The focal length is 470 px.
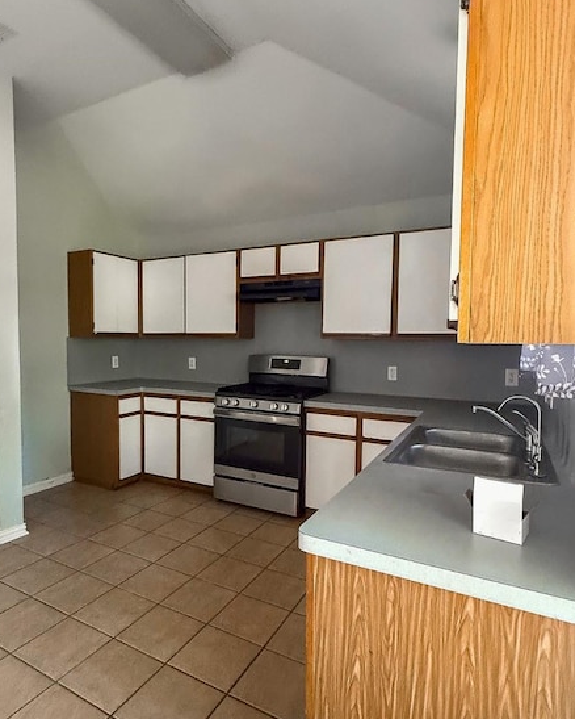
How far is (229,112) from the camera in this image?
11.4 ft

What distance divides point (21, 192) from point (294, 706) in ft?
13.4

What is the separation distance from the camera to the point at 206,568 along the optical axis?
8.81 ft

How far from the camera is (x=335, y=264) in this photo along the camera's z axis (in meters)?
3.78

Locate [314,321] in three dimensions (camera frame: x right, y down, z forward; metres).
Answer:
(0.21, -0.31, 4.20)

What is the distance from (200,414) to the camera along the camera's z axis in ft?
13.2

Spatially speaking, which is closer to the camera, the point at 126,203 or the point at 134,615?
the point at 134,615

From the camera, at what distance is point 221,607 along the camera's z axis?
228 centimetres

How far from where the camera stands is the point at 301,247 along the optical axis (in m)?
3.89

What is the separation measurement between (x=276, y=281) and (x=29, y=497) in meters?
2.80

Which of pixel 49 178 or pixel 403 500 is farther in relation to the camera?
pixel 49 178

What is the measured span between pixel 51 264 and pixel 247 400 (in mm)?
2172

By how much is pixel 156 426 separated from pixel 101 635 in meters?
2.37

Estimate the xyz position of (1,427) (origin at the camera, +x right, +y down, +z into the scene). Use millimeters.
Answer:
(-1896, 453, 2873)

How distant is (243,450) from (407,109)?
2615 mm

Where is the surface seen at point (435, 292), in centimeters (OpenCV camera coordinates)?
(101, -45, 347)

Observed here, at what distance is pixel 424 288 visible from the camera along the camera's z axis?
3.50 meters

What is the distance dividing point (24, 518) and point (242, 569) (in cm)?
177

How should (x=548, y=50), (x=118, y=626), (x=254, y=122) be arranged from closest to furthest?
(x=548, y=50) < (x=118, y=626) < (x=254, y=122)

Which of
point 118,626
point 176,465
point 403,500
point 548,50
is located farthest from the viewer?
point 176,465

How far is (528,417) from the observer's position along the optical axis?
3.10 meters

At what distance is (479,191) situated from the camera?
103 cm

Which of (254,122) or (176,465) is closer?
(254,122)
